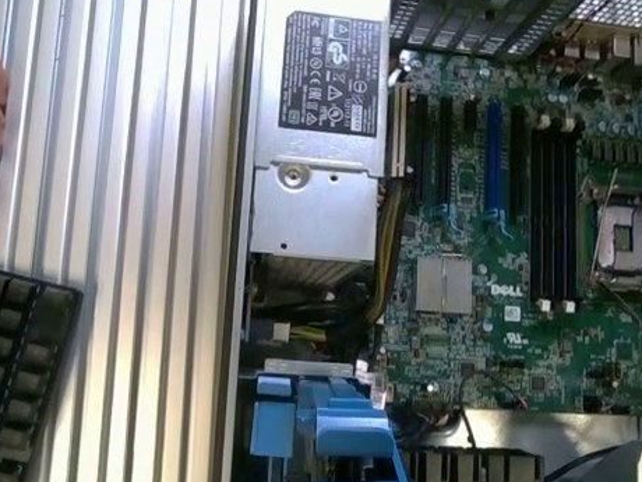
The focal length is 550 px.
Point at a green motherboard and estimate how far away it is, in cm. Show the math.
Position in the image: (549, 231)
Edge pixels: (550, 411), (566, 65)
Size in pixels = sqrt((566 - 550)**2 + (411 - 65)**2) = 346 px
Actual size ~ 28.5 cm
Distance from the camera = focal length * actual size / size in pixels = 550 * 28.5 / 346 = 45.3 cm
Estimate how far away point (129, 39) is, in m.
0.44
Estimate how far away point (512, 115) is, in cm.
44.7
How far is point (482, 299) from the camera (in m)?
0.43
